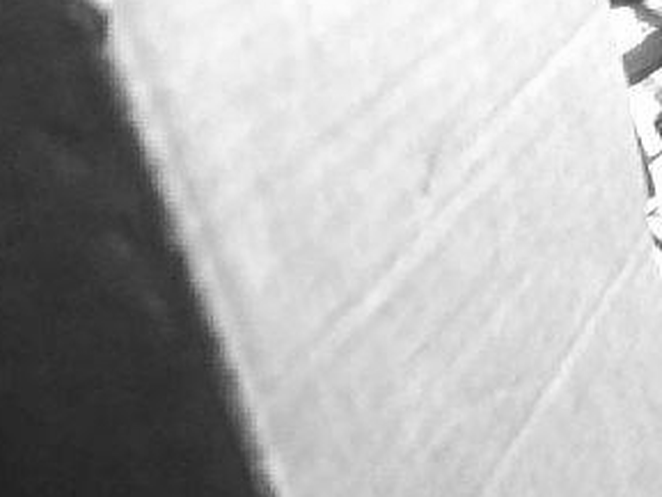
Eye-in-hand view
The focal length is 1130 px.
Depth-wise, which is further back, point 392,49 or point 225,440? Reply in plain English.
From the camera's viewpoint, the farther of point 392,49 and point 225,440 is point 392,49.
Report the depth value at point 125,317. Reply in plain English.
Point 125,317 has a depth from the camera of 0.11 m.
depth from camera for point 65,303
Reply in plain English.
Looking through the camera, point 65,303 is about 0.11 m away.
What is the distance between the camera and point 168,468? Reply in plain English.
As far as I can tell, point 168,468 is 0.11 m from the camera.
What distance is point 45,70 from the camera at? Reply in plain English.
The distance from the camera to point 45,70 is 0.10 m.
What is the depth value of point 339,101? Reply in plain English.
Seen from the camera, point 339,101 lies at a depth of 0.13 m.
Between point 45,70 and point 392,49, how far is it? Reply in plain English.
As the crow flies, point 392,49 to point 45,70 is 0.05 m.
